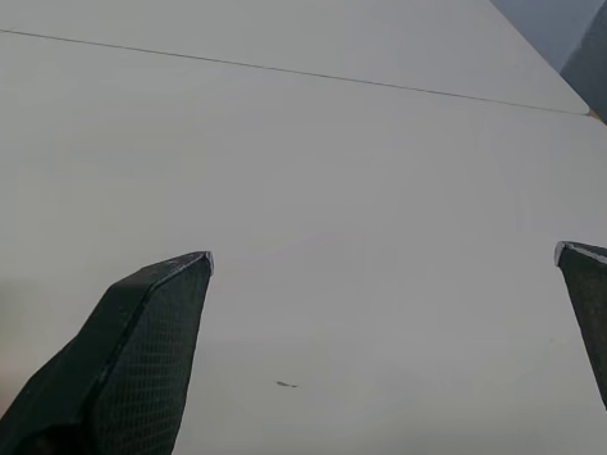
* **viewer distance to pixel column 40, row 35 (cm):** 27.6
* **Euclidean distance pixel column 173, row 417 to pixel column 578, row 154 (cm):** 31.3
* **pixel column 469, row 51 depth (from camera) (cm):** 39.8
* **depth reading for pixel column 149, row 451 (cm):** 7.5
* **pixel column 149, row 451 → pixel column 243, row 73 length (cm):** 24.9
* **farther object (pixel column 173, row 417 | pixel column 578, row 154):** pixel column 578, row 154
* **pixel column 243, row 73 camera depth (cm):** 29.2
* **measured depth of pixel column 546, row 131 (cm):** 32.6
